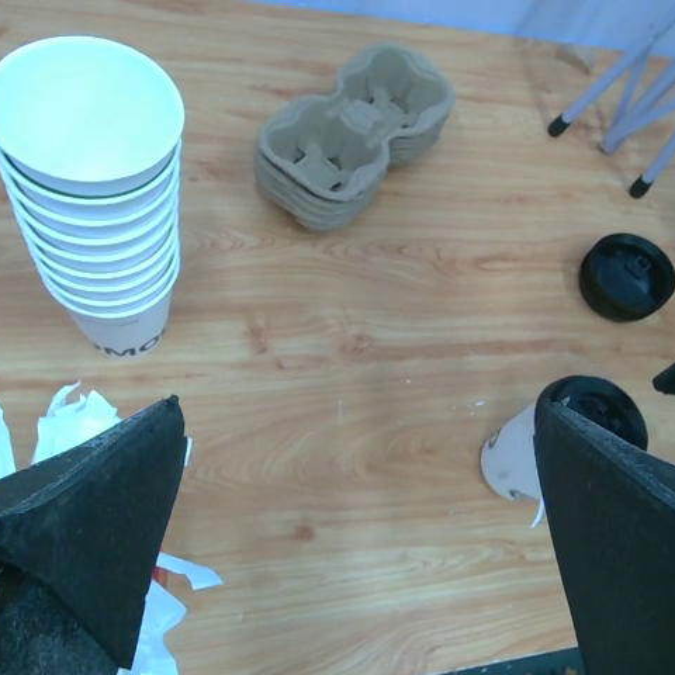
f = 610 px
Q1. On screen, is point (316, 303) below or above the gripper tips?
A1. above

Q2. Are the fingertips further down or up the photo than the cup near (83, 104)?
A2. down

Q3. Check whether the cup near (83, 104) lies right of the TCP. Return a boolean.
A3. false

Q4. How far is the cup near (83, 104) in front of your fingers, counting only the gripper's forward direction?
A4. 8.7 in

